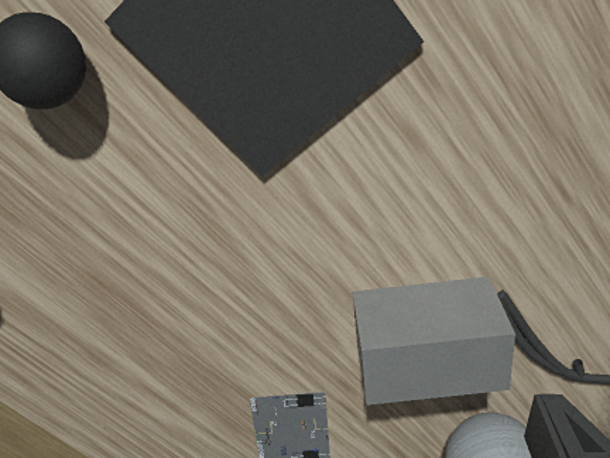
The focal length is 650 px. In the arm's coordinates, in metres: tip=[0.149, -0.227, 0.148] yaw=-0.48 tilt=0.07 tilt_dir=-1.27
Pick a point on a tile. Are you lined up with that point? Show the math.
Tile: at (266, 23)
Where the gripper would land: (270, 43)
Offset right in the image ≈ -0.002 m
Offset up in the image ≈ 0.010 m
Image right, in the arm's axes = (cos(yaw), sin(yaw)) = (cos(-0.48), sin(-0.48)) = (0.887, -0.462)
Image up, in the arm's axes = (-sin(yaw), cos(yaw)) = (0.462, 0.887)
Move = offset right · image right + offset up · image up = -0.002 · (0.887, -0.462) + 0.010 · (0.462, 0.887) = (0.003, 0.010) m
Target = tip + move = (0.149, -0.227) + (0.003, 0.010) = (0.152, -0.217) m
Length of the move = √(0.003² + 0.010²) = 0.010 m
Lined up (within 0.02 m)? 0.010 < 0.02, so yes
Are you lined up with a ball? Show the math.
Ball: at (36, 60)
Where the gripper would land: (270, 43)
Offset right in the image ≈ -0.101 m
Offset up in the image ≈ 0.004 m
Image right, in the arm's axes = (cos(yaw), sin(yaw)) = (cos(-0.48), sin(-0.48)) = (0.887, -0.462)
Image up, in the arm's axes = (-sin(yaw), cos(yaw)) = (0.462, 0.887)
Move = offset right · image right + offset up · image up = -0.101 · (0.887, -0.462) + 0.004 · (0.462, 0.887) = (-0.088, 0.050) m
Target = tip + move = (0.149, -0.227) + (-0.088, 0.050) = (0.061, -0.177) m
Length of the move = √((-0.088)² + 0.050²) = 0.101 m
Lined up (within 0.02 m)? 0.101 ≥ 0.02, so no
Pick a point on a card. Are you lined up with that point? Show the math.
Card: at (291, 433)
Where the gripper would land: (270, 43)
Offset right in the image ≈ 0.006 m
Offset up in the image ≈ -0.283 m
Image right, in the arm's axes = (cos(yaw), sin(yaw)) = (cos(-0.48), sin(-0.48)) = (0.887, -0.462)
Image up, in the arm's axes = (-sin(yaw), cos(yaw)) = (0.462, 0.887)
Move = offset right · image right + offset up · image up = 0.006 · (0.887, -0.462) + (-0.283) · (0.462, 0.887) = (-0.125, -0.254) m
Target = tip + move = (0.149, -0.227) + (-0.125, -0.254) = (0.024, -0.481) m
Length of the move = √((-0.125)² + (-0.254)²) = 0.283 m
Lined up (within 0.02 m)? 0.283 ≥ 0.02, so no
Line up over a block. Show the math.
Block: at (432, 341)
Where the gripper would land: (270, 43)
Offset right in the image ≈ 0.086 m
Offset up in the image ≈ -0.150 m
Image right, in the arm's axes = (cos(yaw), sin(yaw)) = (cos(-0.48), sin(-0.48)) = (0.887, -0.462)
Image up, in the arm's axes = (-sin(yaw), cos(yaw)) = (0.462, 0.887)
Move = offset right · image right + offset up · image up = 0.086 · (0.887, -0.462) + (-0.150) · (0.462, 0.887) = (0.007, -0.173) m
Target = tip + move = (0.149, -0.227) + (0.007, -0.173) = (0.156, -0.400) m
Length of the move = √(0.007² + (-0.173)²) = 0.173 m
Already lined up (within 0.02 m)? 0.173 ≥ 0.02, so no
